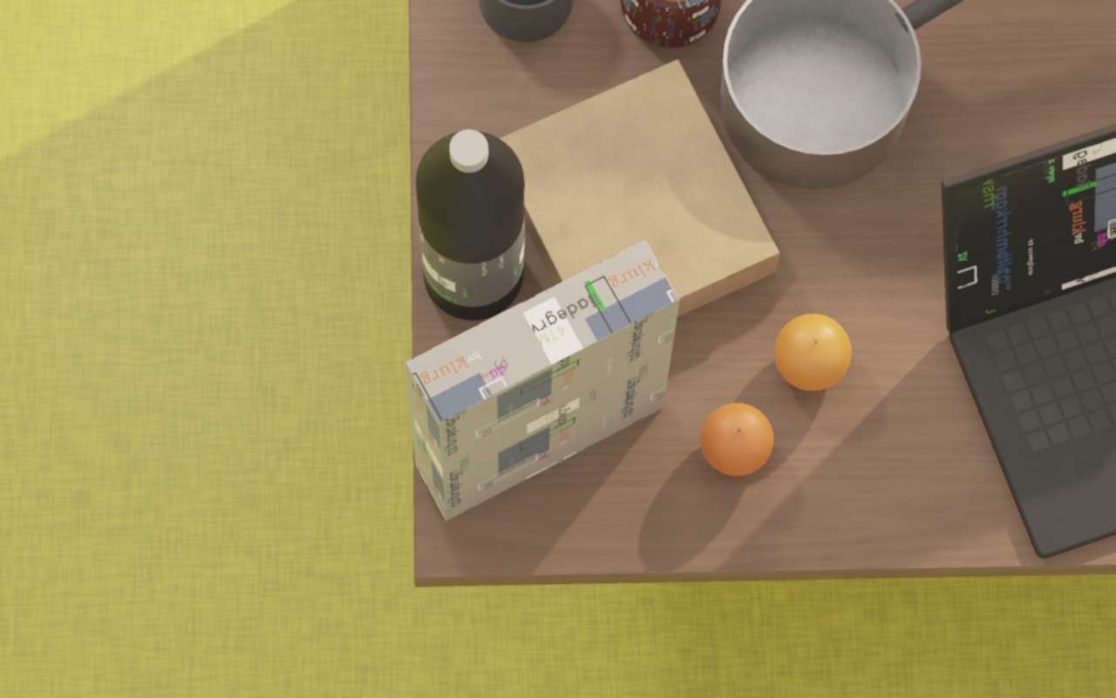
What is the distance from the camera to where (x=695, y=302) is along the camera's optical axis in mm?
2924

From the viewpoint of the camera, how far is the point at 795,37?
118.72 inches

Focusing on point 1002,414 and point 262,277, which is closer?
point 1002,414

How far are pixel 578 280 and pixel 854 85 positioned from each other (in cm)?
48.2

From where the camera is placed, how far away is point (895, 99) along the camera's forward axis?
9.839 feet

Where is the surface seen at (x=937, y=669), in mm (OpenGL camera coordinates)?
(392, -331, -3499)

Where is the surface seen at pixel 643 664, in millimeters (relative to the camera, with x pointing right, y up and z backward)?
(88, -325, -3497)

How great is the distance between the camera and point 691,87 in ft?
9.670

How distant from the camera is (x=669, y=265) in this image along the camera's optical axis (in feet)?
9.513

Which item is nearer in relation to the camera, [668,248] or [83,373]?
[668,248]

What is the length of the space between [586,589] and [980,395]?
72.4cm

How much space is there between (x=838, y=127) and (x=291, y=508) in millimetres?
842

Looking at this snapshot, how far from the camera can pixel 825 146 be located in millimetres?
2985

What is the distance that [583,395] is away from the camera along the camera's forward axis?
2742 millimetres

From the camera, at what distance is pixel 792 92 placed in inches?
118.11

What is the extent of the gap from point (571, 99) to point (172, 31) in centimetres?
82.9

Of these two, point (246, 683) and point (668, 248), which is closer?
point (668, 248)

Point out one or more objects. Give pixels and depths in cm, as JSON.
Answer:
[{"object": "bottle", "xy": [471, 224], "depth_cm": 271.0}]
